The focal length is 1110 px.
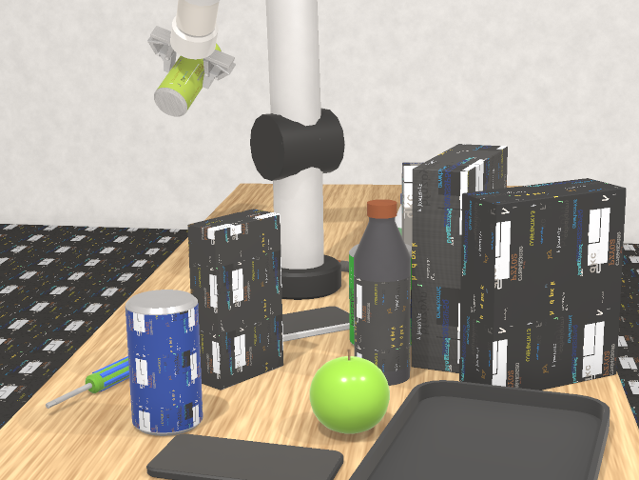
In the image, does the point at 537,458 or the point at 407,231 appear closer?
the point at 537,458

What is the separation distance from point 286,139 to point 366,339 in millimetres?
340

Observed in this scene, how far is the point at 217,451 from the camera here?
955 mm

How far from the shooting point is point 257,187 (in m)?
2.120

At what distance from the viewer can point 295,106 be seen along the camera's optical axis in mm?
1370

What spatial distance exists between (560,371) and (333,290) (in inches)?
15.44

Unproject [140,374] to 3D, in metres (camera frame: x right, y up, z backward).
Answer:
(-0.162, -0.121, -0.996)

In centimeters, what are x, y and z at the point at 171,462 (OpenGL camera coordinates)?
(-12.5, -18.8, -93.6)

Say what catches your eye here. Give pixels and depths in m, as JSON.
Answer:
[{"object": "phone", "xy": [242, 460], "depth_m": 0.938}, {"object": "screwdriver", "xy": [99, 380], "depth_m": 1.103}, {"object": "box", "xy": [238, 295], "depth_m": 1.111}, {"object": "can", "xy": [164, 362], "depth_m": 0.987}]

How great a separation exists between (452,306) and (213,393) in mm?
259

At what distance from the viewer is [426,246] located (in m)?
1.133

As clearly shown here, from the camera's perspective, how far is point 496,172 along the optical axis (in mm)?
1206

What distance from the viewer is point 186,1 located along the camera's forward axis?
58.51 inches

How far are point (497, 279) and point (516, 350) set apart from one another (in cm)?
7.9

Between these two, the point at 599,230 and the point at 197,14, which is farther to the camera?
the point at 197,14

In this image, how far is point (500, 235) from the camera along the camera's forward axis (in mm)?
1041

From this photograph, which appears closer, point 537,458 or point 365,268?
point 537,458

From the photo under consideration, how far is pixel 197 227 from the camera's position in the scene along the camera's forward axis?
1.089 metres
